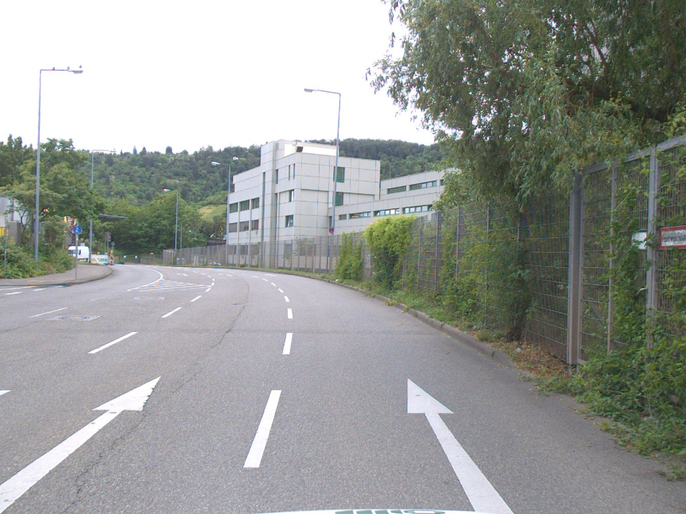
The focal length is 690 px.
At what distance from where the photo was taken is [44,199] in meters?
41.2

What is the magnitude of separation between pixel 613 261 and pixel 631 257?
0.60 m

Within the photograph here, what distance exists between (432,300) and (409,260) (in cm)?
396

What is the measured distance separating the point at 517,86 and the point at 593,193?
1.74 metres

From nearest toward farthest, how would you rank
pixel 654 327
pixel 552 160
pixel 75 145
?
1. pixel 654 327
2. pixel 552 160
3. pixel 75 145

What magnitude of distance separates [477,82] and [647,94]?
258cm

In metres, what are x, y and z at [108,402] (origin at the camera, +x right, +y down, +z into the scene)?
(-2.41, 1.43, 7.18)

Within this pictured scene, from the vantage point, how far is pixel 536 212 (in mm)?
11379

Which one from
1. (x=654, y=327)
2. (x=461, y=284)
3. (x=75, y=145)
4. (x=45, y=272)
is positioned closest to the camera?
(x=654, y=327)

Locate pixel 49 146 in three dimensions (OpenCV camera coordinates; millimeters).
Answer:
(-23814, -8579, 56692)

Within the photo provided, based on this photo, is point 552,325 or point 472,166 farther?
point 472,166

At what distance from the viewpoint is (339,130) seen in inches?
1733

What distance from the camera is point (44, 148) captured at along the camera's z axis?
56543 mm

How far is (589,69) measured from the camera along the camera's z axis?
9.51 m

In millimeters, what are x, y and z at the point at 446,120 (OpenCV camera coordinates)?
(1745, -2193, 11692)

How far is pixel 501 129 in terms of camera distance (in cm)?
1048

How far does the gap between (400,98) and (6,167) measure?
63.0 metres

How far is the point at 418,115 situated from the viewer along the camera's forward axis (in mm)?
11411

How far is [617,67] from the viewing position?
9.96 metres

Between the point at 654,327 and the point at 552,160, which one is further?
the point at 552,160

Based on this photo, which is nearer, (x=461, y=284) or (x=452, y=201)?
(x=461, y=284)

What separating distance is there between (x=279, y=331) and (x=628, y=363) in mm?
8133

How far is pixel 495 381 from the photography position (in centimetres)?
871
